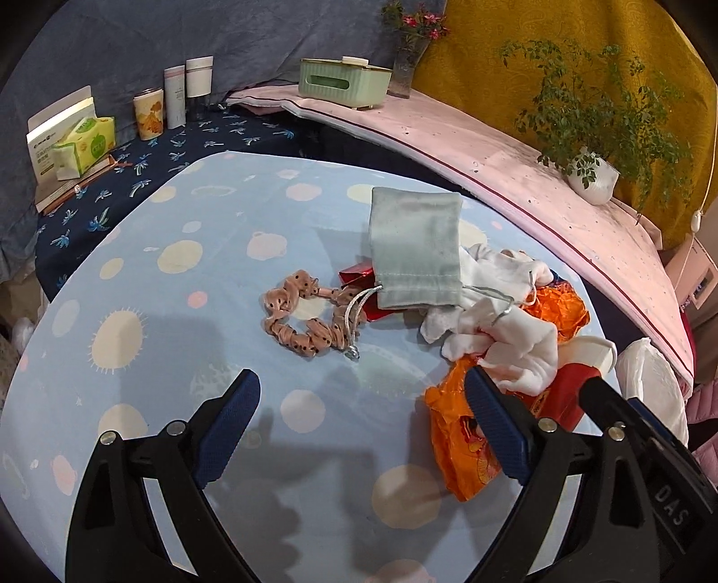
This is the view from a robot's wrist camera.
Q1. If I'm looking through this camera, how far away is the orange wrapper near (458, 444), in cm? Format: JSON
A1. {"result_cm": 13.5}

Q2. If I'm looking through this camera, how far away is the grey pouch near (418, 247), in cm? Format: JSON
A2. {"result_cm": 20.5}

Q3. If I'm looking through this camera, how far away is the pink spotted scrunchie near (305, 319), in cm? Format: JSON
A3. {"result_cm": 20.8}

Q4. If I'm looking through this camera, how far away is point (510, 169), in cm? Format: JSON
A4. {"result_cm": 47.6}

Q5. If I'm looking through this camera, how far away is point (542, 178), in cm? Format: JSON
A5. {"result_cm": 51.6}

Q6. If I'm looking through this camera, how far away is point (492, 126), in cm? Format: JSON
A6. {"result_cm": 84.7}

